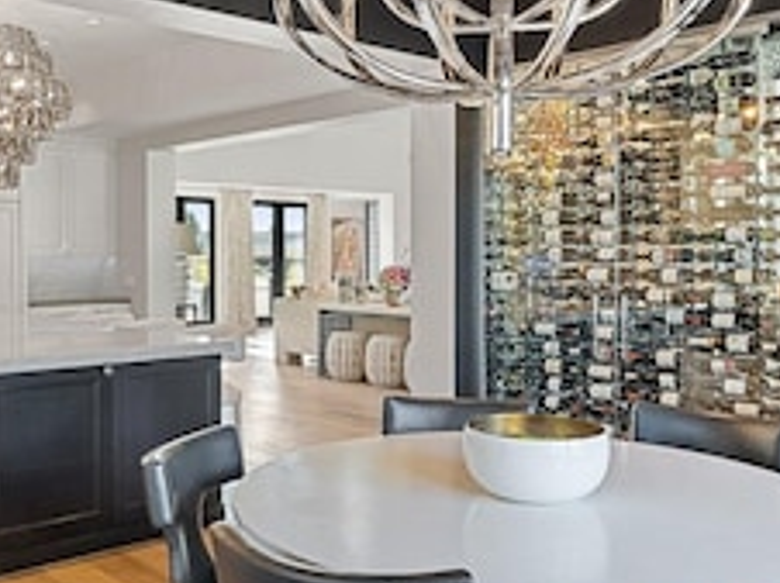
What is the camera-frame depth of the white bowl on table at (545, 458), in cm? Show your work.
Edges: (461, 456), (612, 456)
True size across the line of sight ≈ 31.5 cm
Size in pixels = 612 - 461 = 151 px
Focal length ≈ 940 px
Depth = focal length × true size / size in pixels = 940 × 31.5 / 151 = 196.1 cm
